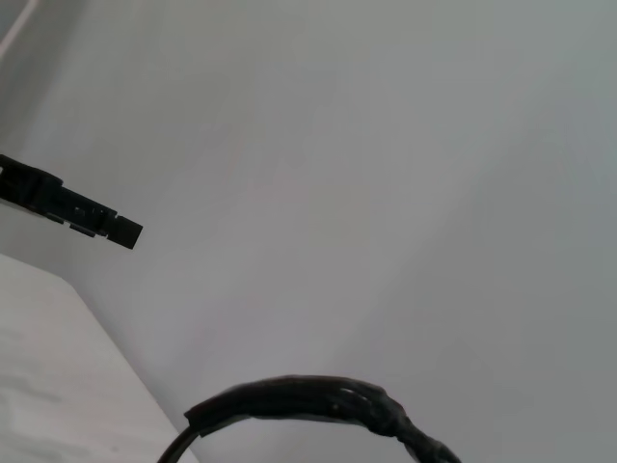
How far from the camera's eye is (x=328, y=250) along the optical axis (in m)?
0.553

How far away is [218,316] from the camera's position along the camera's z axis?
603mm

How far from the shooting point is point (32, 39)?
1.010m

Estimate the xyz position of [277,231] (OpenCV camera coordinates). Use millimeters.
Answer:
(-39, -1, 599)

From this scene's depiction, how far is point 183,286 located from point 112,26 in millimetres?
537

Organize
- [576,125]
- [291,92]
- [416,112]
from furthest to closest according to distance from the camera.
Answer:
[291,92] > [416,112] > [576,125]

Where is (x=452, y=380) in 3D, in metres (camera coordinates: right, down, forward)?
(0.104, 0.111, 0.441)

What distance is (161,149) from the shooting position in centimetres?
76.6

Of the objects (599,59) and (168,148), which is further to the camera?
(168,148)

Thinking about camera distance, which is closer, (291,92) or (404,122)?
(404,122)

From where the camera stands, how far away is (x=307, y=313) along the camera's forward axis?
0.542m

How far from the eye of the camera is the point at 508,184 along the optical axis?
472 millimetres

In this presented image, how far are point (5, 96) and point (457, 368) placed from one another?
915 mm

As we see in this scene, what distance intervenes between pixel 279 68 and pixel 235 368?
13.72 inches

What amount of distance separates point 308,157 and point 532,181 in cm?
23.5

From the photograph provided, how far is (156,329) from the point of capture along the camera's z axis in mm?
649

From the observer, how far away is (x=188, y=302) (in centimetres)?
63.6

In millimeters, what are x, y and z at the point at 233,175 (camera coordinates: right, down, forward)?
(-93, -66, 666)

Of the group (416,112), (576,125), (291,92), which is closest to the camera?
(576,125)

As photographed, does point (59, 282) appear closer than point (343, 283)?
No

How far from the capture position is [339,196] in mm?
569

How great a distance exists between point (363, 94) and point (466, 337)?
275 millimetres

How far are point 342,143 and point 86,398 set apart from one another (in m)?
0.342
